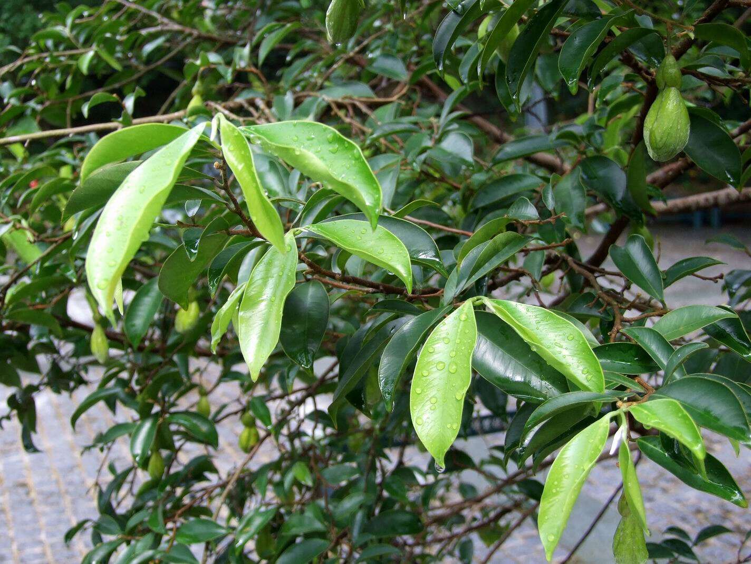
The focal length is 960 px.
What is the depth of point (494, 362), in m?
0.423
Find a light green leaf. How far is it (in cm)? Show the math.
Location: (132, 217)
Edges: (92, 292), (201, 124)
Size in the image = √((201 − 92)² + (292 − 124)²) = 200 px
Actual size ≈ 6.8 cm
Depth = focal length × actual size / size in the image = 960 × 6.8 / 200 = 32.6 cm
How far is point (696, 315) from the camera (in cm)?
45.0
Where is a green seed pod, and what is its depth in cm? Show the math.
Location: (667, 125)
Edges: (661, 161), (672, 86)
Size in the image = √((672 − 661)² + (161 − 86)²) = 76 px
Actual size ≈ 3.9 cm
Depth = focal length × actual size / size in the image = 960 × 3.9 / 76 = 49.3 cm
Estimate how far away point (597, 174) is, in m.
0.626
